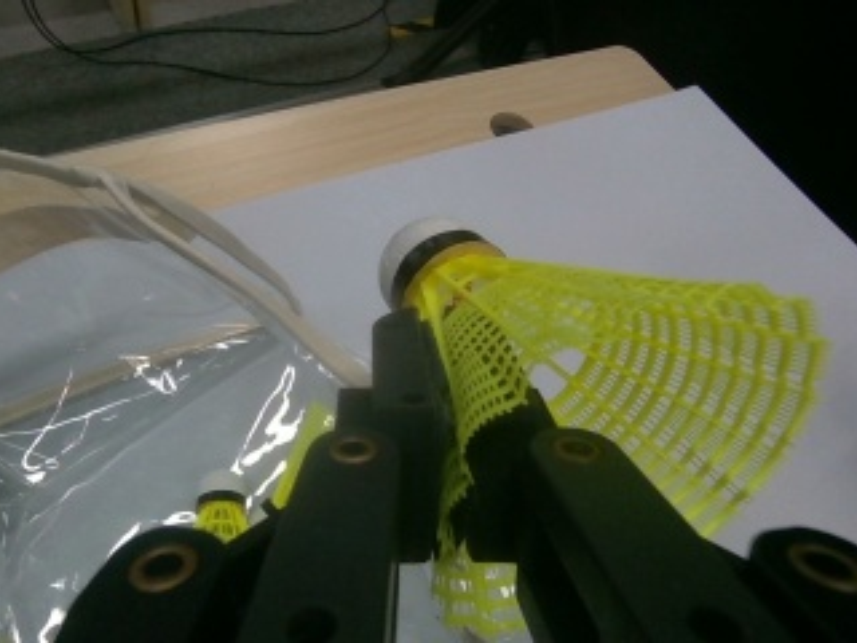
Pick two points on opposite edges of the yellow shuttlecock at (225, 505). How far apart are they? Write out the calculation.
Real size: about 2.5 cm
Edges: (196, 505), (245, 505)
Apparent size = 245 - 196 = 49 px
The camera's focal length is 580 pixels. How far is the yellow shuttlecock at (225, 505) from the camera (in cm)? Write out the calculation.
Distance from the camera = focal length * real size / apparent size = 580 * 2.5 / 49 = 29.6 cm
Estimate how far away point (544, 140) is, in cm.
55.0
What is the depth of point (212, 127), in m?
0.495
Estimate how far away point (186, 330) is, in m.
0.375
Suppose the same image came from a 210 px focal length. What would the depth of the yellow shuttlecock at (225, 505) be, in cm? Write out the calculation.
Distance from the camera = focal length * real size / apparent size = 210 * 2.5 / 49 = 10.7 cm
